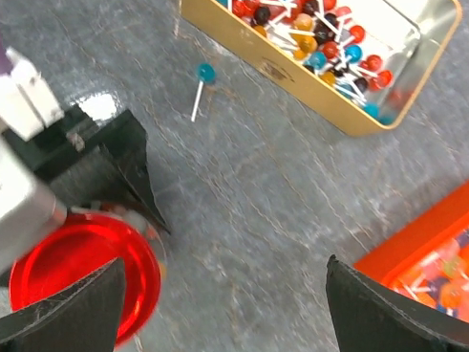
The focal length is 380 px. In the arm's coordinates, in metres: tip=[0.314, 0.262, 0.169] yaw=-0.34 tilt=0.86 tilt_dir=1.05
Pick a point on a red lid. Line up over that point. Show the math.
Red lid: pixel (93, 238)
Going straight down, the gripper lands at: (188, 239)
Offset right in the picture ≈ -0.055 m
Offset up in the picture ≈ 0.011 m
Picture right, in the arm's axes = (cos(yaw), sin(yaw)) = (cos(-0.34), sin(-0.34)) = (0.943, -0.333)
Picture up, in the arm's axes = (-sin(yaw), cos(yaw)) = (0.333, 0.943)
Move = offset right · picture right + offset up · picture up = -0.055 · (0.943, -0.333) + 0.011 · (0.333, 0.943) = (-0.048, 0.029) m
Target = tip + move = (0.314, 0.262) + (-0.048, 0.029) = (0.266, 0.291) m
Distance to move = √((-0.048)² + 0.029²) = 0.056 m
Lined up before the move (within 0.02 m)? 0.056 ≥ 0.02, so no
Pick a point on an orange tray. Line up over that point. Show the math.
Orange tray: pixel (452, 216)
Going straight down, the gripper lands at: (188, 239)
Offset right in the picture ≈ 0.214 m
Offset up in the picture ≈ 0.016 m
Picture right, in the arm's axes = (cos(yaw), sin(yaw)) = (cos(-0.34), sin(-0.34)) = (0.943, -0.333)
Picture up, in the arm's axes = (-sin(yaw), cos(yaw)) = (0.333, 0.943)
Move = offset right · picture right + offset up · picture up = 0.214 · (0.943, -0.333) + 0.016 · (0.333, 0.943) = (0.207, -0.056) m
Target = tip + move = (0.314, 0.262) + (0.207, -0.056) = (0.521, 0.206) m
Distance to move = √(0.207² + (-0.056)²) = 0.214 m
Lined up before the move (within 0.02 m)? 0.214 ≥ 0.02, so no
